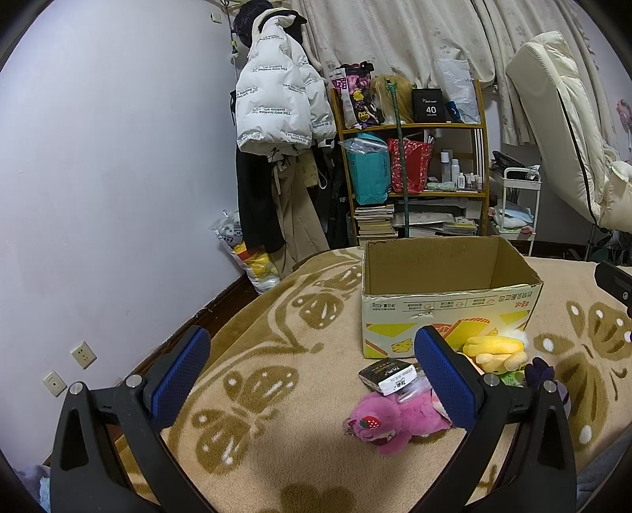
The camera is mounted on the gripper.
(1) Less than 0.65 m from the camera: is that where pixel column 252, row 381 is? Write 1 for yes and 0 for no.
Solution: 1
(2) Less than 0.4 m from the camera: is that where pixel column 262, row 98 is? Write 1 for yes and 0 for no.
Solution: 0
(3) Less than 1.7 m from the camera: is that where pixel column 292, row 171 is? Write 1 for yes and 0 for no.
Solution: 1
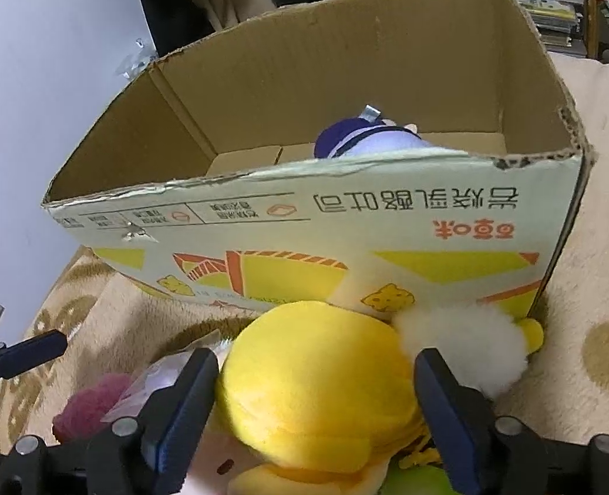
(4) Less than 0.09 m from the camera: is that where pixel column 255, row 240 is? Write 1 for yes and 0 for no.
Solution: 0
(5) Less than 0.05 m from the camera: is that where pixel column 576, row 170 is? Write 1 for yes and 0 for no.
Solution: 0
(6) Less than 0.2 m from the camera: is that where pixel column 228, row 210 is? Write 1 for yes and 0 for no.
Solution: 1
